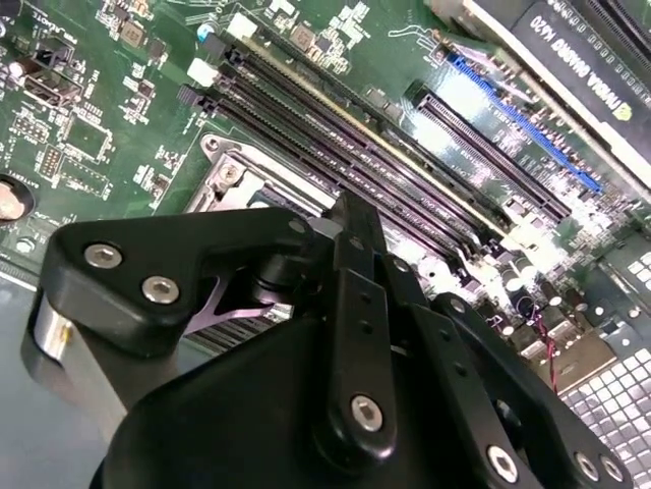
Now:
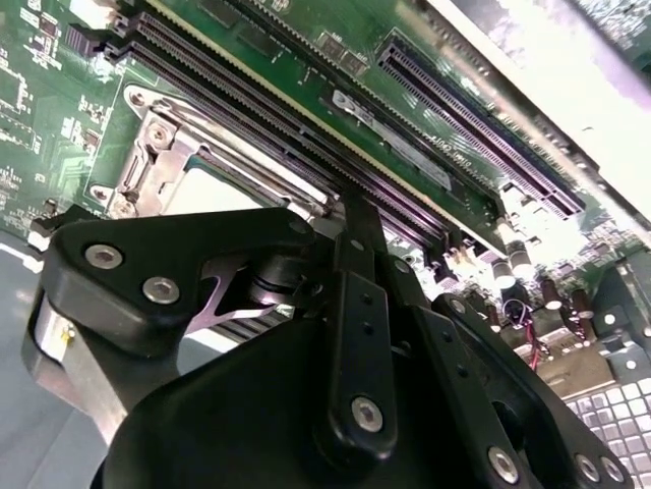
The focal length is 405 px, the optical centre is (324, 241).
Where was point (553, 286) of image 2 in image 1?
[551, 287]
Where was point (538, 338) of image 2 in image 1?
[547, 333]
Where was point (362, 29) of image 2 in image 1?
[401, 85]
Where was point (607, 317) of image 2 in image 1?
[597, 309]
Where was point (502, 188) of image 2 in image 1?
[506, 204]
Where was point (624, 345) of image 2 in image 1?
[617, 326]
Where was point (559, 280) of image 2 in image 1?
[555, 281]
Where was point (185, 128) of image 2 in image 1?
[251, 169]
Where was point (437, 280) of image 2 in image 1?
[463, 285]
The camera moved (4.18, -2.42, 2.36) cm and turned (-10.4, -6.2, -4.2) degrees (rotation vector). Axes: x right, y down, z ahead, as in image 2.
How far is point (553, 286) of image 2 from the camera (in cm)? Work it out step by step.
Match in image 1: (551, 287)
Lens distortion: small
Without the rotation = (551, 287) rotated by (10.4, 6.2, 4.2) degrees = (609, 233)
Shift in x = 609 − 553 = 56 px
Pixels from centre = 609 − 324 = 285 px
Depth = (focal length × move right − pixels from centre × move ahead) / shift = (405 × 4.18 − 285 × 2.36) / 56 = (1692.9 − 672.6) / 56 = 1020.3 / 56 = 18.2 cm
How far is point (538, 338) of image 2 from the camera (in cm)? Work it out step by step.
Match in image 1: (547, 333)
Lens distortion: small
Without the rotation = (547, 333) rotated by (10.4, 6.2, 4.2) degrees = (595, 280)
Shift in y = 280 − 338 = -58 px
Pixels from centre = 280 − 241 = 39 px
Depth = (focal length × move down − pixels from centre × move ahead) / shift = (405 × (-2.42) − 39 × 2.36) / (-58) = (-980.1 − 92.04) / (-58) = -1072.14 / (-58) = 18.5 cm
